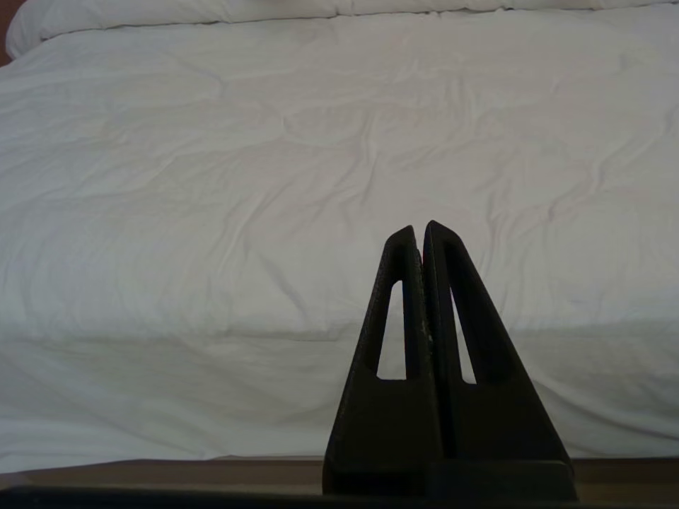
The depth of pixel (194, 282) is 0.50 m.
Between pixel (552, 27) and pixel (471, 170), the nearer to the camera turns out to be pixel (471, 170).
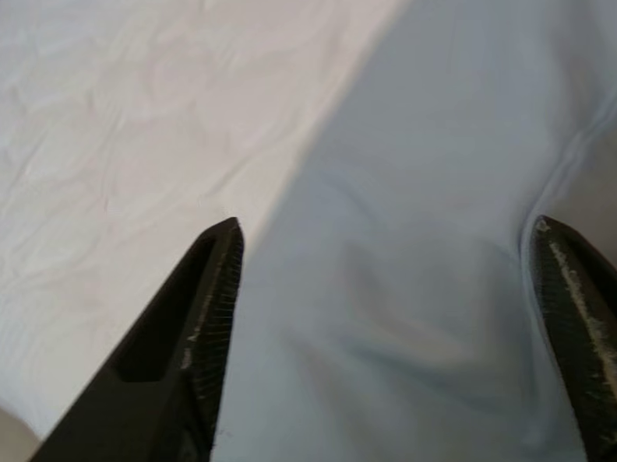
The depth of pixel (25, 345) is 0.67 m.
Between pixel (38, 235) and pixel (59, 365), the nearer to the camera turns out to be pixel (59, 365).
